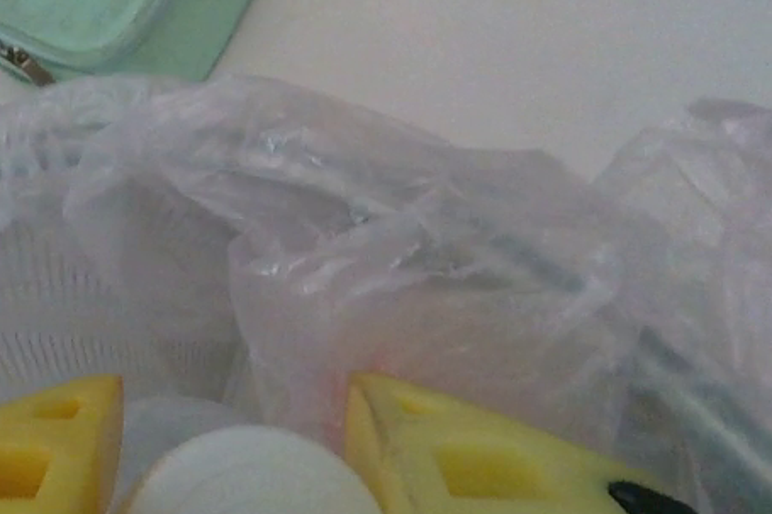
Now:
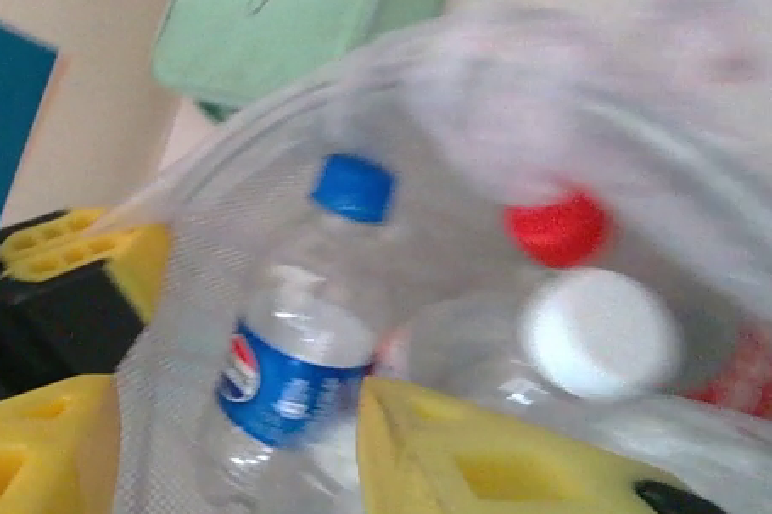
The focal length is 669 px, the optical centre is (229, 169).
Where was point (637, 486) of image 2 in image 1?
on the gripper
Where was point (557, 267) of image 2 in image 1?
hidden
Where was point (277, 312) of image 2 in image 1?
out of view
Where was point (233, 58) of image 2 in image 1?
out of view
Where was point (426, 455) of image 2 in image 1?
on the gripper
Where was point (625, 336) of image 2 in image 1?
out of view
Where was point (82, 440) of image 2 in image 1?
on the gripper
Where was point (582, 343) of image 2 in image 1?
out of view
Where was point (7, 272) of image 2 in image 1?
moved
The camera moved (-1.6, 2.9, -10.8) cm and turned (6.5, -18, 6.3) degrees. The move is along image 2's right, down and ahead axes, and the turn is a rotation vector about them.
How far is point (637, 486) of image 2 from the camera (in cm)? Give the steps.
In image 1: it moves with the camera, so can't triangulate
Depth by eye: about 6.3 cm
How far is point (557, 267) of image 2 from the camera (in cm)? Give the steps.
In image 1: hidden, so can't triangulate
Depth by eye: about 21.3 cm
